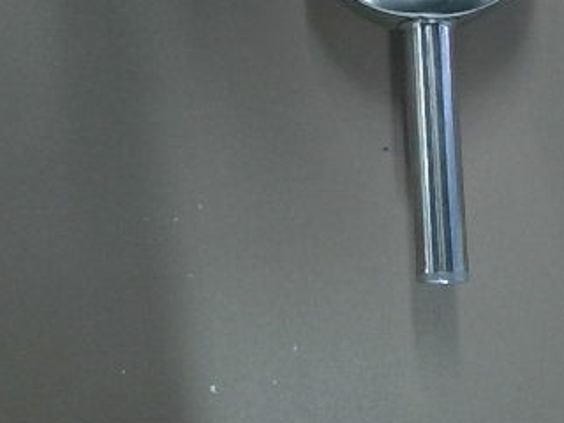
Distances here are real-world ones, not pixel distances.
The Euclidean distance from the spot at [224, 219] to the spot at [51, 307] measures 7.8 cm.
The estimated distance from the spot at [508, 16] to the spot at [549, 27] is 1.8 cm.
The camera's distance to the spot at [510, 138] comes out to 33.5 cm.
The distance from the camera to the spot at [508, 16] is 33.1 cm.
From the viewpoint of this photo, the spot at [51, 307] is 34.4 cm away.
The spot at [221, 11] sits 33.4 cm from the camera.
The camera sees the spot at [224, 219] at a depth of 34.0 cm.
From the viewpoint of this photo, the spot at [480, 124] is 33.5 cm away.
